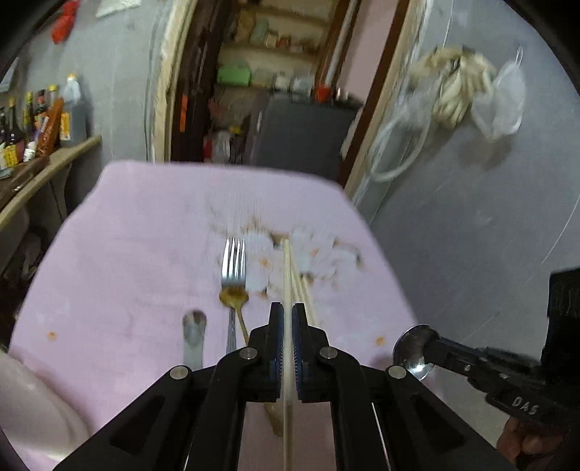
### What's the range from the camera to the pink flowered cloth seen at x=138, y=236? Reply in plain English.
About 234 mm.

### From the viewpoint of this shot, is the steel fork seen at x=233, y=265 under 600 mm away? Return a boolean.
true

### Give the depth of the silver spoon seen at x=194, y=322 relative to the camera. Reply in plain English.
It's about 181 mm away.

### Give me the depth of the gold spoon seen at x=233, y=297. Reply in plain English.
Maybe 212 mm.

